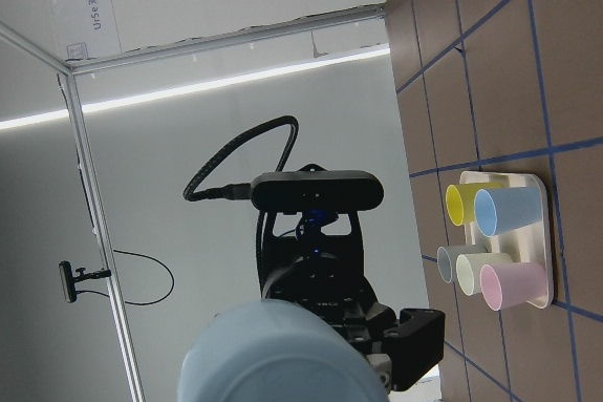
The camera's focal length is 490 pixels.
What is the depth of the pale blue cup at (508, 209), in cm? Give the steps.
Real span ≈ 6.6 cm
Endpoints: (507, 187), (510, 230)
Span in pixels = √((510 - 507)² + (230 - 187)²) = 43 px
Distance = focal length · real span / span in pixels = 490 · 6.6 / 43 = 75.2 cm
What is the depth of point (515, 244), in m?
0.864
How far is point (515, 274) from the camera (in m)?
0.776
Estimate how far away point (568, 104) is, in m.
0.652
